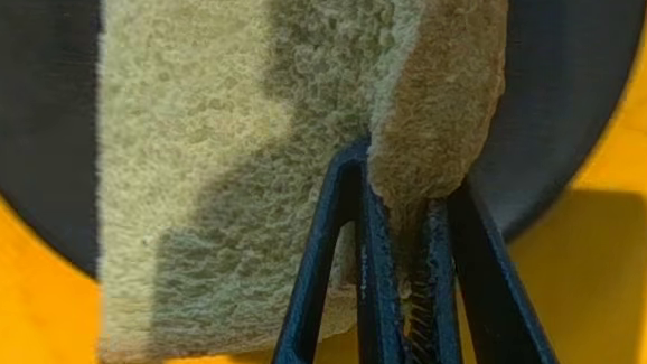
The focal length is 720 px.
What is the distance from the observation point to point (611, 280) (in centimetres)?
19.3

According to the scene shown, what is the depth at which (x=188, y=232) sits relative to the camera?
0.136 m

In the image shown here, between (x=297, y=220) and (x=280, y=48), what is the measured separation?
0.031m

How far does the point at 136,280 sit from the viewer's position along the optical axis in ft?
0.463

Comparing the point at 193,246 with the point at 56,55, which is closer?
the point at 193,246

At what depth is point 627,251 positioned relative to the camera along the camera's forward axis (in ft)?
0.634

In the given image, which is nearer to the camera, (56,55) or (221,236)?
(221,236)

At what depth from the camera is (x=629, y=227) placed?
194 mm

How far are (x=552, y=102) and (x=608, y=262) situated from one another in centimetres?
4.8

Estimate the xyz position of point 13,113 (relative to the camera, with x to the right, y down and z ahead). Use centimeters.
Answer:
(-8.4, -1.9, 19.5)

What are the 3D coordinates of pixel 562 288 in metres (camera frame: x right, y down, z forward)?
(0.064, 0.029, 0.193)

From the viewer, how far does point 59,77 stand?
19.7 cm

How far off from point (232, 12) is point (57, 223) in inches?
3.53

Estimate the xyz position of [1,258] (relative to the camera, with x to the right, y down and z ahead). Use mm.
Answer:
(-94, 22, 210)

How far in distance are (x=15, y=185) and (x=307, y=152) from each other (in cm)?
10.3

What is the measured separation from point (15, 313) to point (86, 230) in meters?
0.040

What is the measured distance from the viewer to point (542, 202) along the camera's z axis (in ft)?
0.585

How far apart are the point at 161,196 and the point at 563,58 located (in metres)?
0.105

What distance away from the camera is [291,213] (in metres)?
0.130

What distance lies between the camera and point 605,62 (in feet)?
0.582
